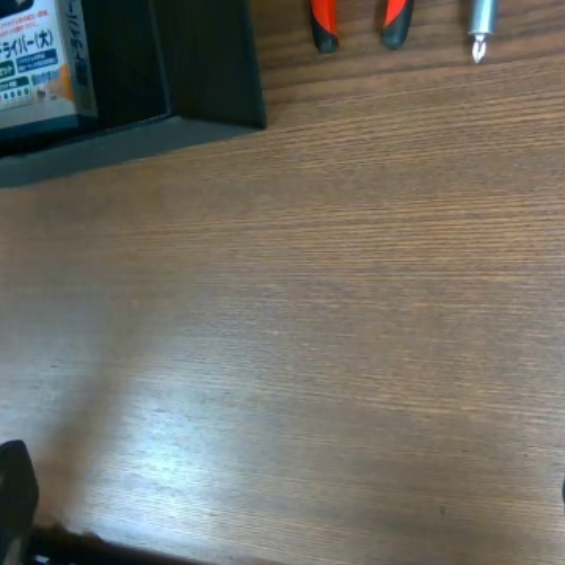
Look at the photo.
Suppose the left side of the image were blacked out. Would the box located at (25, 32) be hidden? Return JSON. -> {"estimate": "yes"}
Poking the box located at (25, 32) so it moves toward the image's vertical centre line: right or left side? Return JSON. -> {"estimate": "left"}
